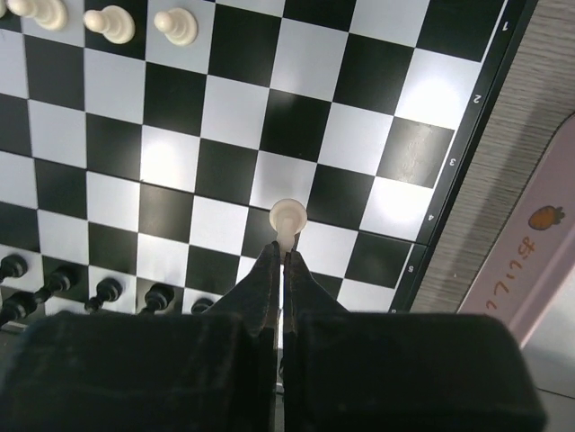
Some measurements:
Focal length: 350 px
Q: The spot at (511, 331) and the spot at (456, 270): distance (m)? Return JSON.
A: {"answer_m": 0.050}
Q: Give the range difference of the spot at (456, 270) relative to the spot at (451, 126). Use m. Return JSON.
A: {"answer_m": 0.047}
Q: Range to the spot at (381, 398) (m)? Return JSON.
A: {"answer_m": 0.029}
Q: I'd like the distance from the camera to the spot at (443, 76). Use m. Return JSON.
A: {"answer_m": 0.165}
